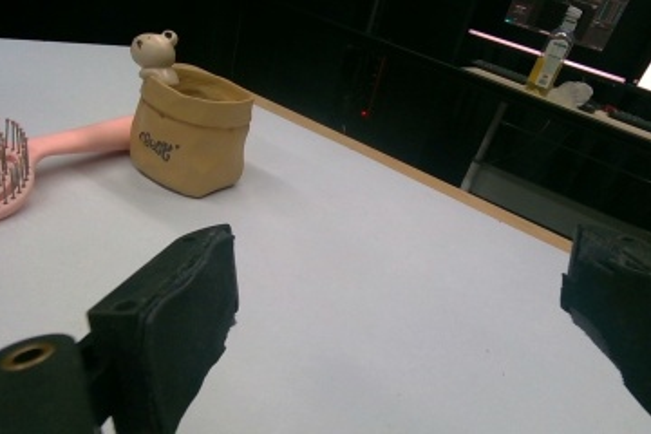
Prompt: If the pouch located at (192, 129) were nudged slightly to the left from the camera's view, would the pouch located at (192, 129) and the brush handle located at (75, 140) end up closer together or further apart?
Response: closer together

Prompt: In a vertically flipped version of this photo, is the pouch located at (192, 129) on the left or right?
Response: left

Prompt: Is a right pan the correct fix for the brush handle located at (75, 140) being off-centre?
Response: no

